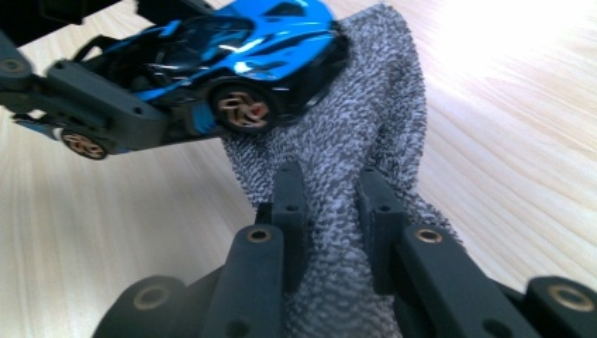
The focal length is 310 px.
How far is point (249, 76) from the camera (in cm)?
9.5
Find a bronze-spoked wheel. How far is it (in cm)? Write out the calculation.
Location: (82, 144)
Endpoints: (61, 136), (105, 154)
Apparent span = √((105 − 61)² + (154 − 136)²) = 48 px
Physical span ≈ 2.1 cm
Depth = focal length × physical span / apparent span = 310 × 2.1 / 48 = 13.6 cm
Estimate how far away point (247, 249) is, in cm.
6.6
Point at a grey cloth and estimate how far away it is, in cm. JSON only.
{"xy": [359, 130], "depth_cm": 9.4}
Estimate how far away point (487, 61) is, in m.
0.23
